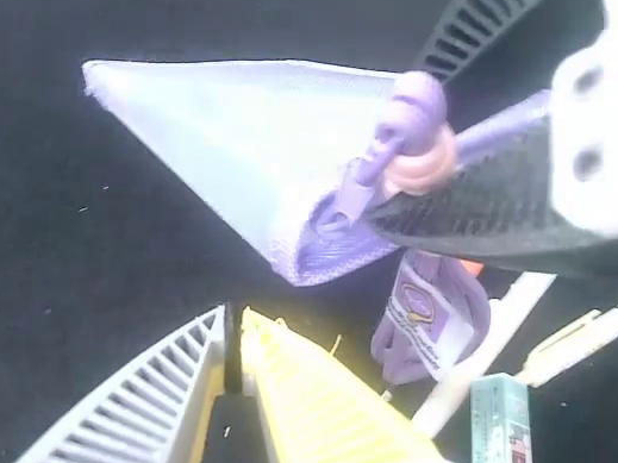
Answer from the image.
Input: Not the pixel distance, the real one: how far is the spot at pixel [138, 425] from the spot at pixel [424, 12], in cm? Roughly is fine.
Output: 38
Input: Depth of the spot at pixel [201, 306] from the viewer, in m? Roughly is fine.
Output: 0.26
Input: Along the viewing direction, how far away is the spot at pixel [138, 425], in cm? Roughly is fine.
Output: 9
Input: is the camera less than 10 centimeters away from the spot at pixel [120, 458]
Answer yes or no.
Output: Yes.
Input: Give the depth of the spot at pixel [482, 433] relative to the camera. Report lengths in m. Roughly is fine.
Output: 0.22
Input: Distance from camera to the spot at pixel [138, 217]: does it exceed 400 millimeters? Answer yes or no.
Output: No.
